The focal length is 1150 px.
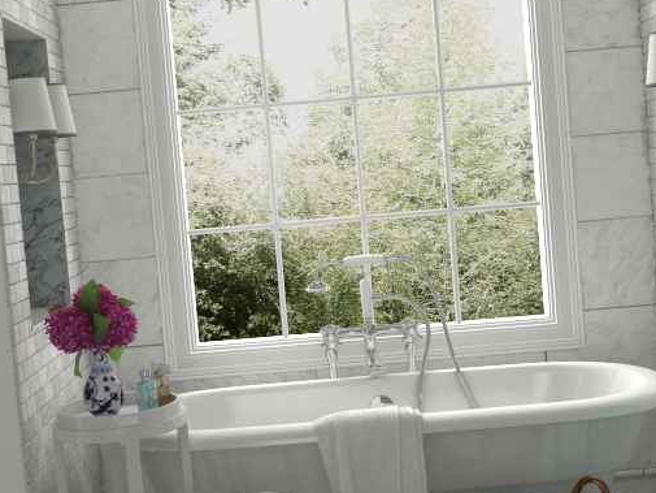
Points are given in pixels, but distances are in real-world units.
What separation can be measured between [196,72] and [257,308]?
2137mm

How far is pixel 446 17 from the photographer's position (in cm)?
1000

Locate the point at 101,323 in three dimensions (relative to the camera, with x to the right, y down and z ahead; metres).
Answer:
(-0.73, 0.25, 3.70)

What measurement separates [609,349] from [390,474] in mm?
1572

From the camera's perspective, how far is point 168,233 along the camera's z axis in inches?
196

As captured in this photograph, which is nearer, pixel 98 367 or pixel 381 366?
pixel 98 367

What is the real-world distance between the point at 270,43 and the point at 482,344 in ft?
18.2

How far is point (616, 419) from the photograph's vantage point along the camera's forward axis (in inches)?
160

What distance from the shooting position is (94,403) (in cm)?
378

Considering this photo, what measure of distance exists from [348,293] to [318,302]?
0.27 meters

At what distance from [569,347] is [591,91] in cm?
111

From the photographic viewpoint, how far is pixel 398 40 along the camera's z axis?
1001cm

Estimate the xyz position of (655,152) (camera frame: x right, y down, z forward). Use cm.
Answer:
(138, -40, 492)

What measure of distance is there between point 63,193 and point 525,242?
6.11 meters

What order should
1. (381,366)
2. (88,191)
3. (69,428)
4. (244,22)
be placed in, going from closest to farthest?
(69,428) → (381,366) → (88,191) → (244,22)

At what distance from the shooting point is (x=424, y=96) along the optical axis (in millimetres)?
10046

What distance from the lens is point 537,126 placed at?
4995 millimetres

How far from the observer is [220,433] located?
3.96 meters

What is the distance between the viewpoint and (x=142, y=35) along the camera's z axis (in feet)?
16.2

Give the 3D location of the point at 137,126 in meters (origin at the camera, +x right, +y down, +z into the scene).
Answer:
(-0.83, -0.52, 4.95)

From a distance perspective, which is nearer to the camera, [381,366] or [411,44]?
[381,366]

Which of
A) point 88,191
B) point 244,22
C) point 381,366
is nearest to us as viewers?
point 381,366

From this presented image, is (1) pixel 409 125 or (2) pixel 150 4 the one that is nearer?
(2) pixel 150 4
